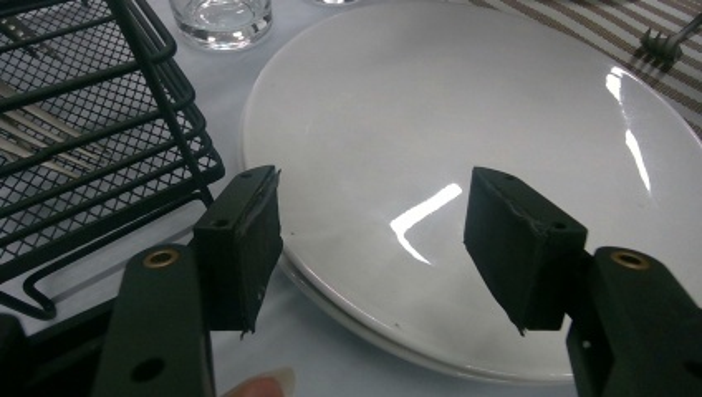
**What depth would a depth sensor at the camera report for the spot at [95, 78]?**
Around 8.0 centimetres.

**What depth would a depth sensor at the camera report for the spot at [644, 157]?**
Around 17.1 centimetres.

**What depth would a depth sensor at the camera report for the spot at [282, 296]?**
Around 13.3 centimetres.

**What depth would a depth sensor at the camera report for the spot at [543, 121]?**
Around 18.9 centimetres.

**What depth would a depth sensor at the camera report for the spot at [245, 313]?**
Around 7.4 centimetres.

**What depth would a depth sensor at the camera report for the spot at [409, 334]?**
Around 10.8 centimetres.

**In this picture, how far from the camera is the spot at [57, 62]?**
I'd say 19.0 centimetres.

